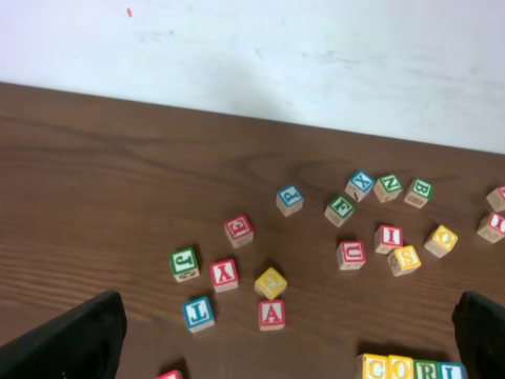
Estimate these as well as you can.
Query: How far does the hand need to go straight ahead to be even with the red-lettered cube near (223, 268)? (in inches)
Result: ~10.7 in.
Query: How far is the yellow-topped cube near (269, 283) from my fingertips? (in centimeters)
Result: ~34.4 cm.
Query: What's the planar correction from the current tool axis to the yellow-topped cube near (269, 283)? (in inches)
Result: Left: 0.9 in, down: 8.7 in.
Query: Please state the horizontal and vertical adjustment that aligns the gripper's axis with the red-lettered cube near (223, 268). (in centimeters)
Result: Left: 8.1 cm, down: 20.7 cm.
